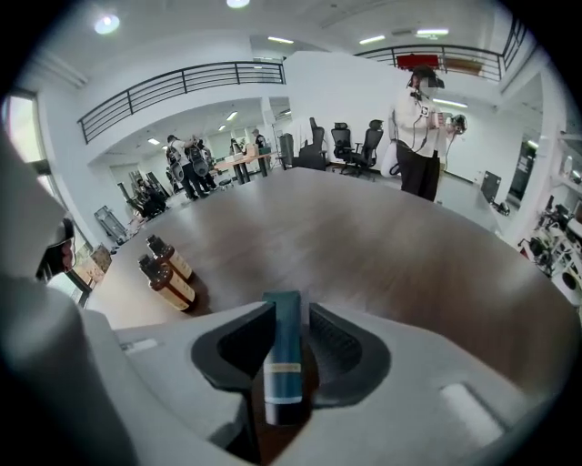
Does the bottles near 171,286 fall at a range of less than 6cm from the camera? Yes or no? no
